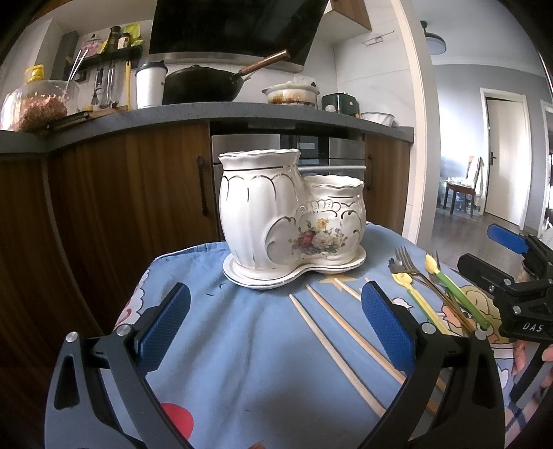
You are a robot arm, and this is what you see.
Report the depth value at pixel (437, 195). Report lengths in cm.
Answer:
103.8 centimetres.
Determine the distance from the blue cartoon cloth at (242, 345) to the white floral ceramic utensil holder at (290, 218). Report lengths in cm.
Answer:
12.4 centimetres.
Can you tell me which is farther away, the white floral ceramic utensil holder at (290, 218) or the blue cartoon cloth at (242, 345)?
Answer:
The white floral ceramic utensil holder.
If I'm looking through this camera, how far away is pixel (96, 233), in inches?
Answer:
16.1 inches.
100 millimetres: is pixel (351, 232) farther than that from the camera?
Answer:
Yes.
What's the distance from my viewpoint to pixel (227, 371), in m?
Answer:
0.132 metres.
